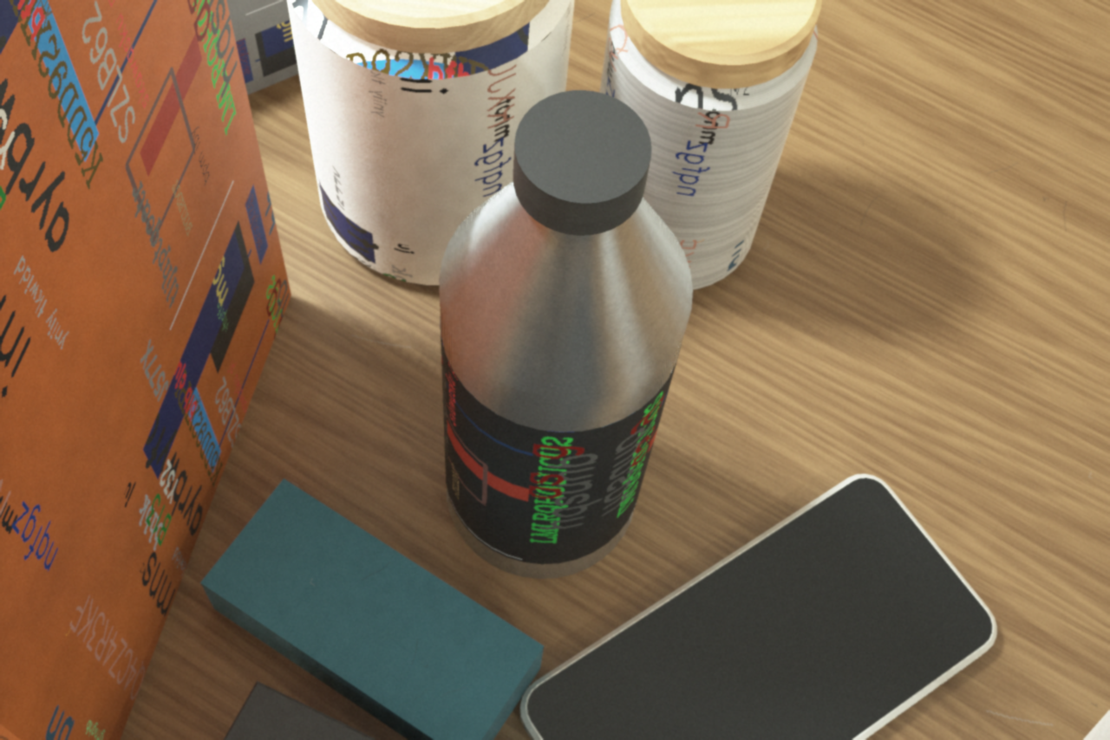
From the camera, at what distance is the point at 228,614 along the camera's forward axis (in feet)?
1.50

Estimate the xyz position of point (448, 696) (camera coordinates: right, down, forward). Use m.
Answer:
(-0.032, 0.098, 0.430)

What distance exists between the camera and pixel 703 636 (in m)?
0.46

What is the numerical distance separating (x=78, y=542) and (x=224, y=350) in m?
0.10

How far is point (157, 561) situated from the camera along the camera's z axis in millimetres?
438

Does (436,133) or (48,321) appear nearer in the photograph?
(48,321)

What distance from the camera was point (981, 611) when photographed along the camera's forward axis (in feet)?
1.54

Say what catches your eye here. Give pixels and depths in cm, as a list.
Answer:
- phone (780, 637): 46.3 cm
- bottle (559, 341): 34.2 cm

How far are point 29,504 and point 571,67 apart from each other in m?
0.31

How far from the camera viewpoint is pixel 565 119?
0.32 meters

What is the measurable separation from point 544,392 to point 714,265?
17.5cm

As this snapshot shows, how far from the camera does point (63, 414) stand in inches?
13.32

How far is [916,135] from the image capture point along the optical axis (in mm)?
566

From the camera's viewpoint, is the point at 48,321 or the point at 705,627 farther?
the point at 705,627

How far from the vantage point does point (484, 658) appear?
0.44 m

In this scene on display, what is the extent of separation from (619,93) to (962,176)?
180mm

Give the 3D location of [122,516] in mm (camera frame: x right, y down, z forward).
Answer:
(-119, 40, 397)

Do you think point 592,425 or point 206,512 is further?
point 206,512
